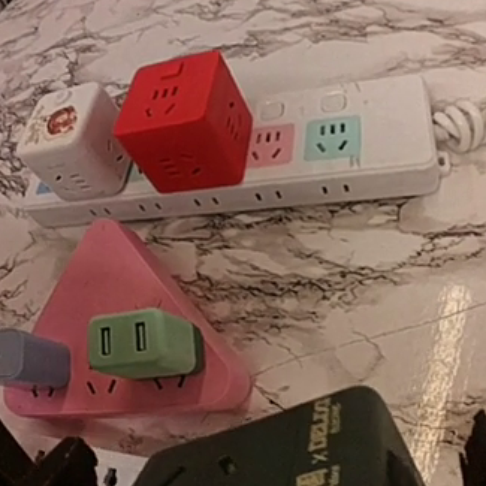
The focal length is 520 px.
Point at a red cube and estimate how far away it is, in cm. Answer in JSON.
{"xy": [183, 126], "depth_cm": 27.0}
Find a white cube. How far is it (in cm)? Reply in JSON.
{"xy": [71, 148], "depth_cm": 29.9}
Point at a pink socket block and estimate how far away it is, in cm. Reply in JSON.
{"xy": [114, 275], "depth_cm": 28.3}
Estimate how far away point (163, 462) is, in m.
0.104
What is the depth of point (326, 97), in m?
0.332
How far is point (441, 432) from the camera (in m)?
0.224
